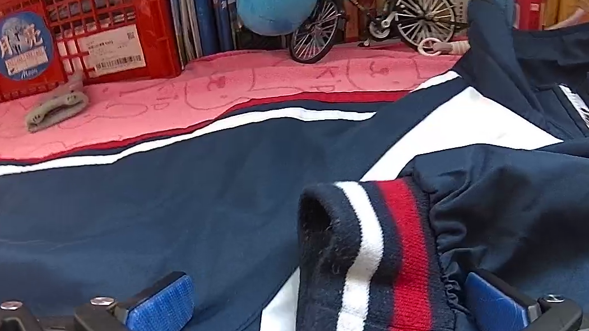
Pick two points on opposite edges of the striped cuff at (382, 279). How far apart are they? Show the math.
True span ≈ 4.5 cm
Endpoints: (300, 277), (442, 282)
Apparent span = √((442 − 300)² + (282 − 277)²) = 142 px
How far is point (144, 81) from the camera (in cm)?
34.0
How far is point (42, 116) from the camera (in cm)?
29.4
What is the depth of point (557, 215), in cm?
13.8
